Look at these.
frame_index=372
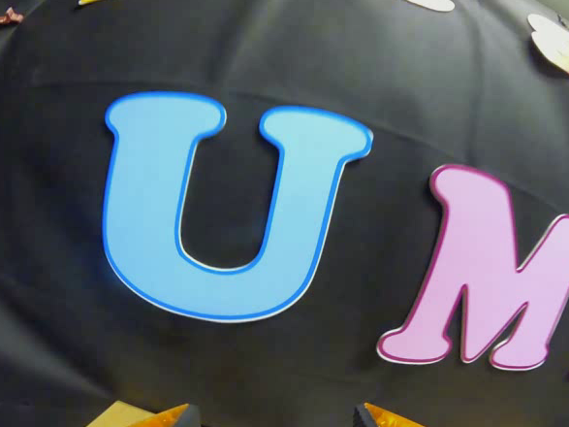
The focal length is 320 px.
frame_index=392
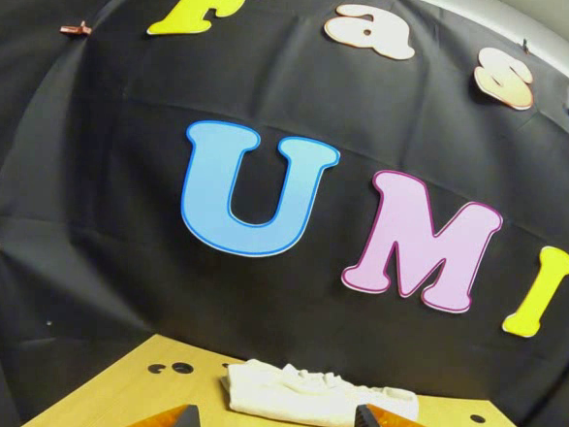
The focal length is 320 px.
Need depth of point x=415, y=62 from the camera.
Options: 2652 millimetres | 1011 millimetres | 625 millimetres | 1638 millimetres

625 millimetres

